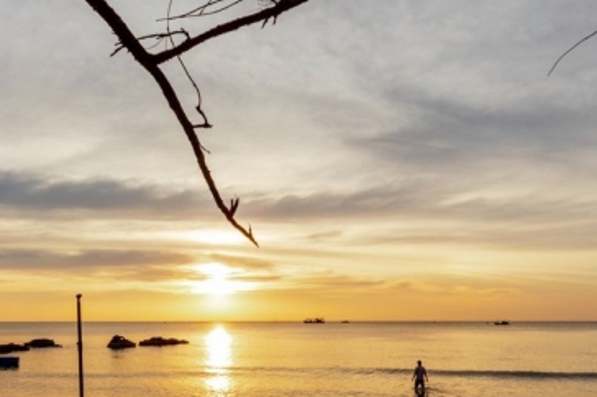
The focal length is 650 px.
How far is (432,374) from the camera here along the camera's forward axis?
3840cm

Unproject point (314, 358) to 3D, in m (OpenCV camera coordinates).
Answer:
(1.22, 13.51, 53.70)

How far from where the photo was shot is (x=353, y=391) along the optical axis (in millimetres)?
30114

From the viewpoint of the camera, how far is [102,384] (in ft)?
105

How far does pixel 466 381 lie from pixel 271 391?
1084 centimetres

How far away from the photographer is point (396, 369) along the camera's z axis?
42060 mm

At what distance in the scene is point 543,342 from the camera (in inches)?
3065

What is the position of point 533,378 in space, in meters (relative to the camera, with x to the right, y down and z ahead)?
(12.84, 10.00, 36.04)

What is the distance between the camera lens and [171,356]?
56.3 m

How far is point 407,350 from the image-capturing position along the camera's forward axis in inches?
2497

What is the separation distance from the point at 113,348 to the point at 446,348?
33892 millimetres

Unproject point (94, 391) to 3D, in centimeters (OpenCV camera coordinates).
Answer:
(-954, 904, 2913)

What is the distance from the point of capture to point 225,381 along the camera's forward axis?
35.0m

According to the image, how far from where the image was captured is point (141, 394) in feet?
92.2
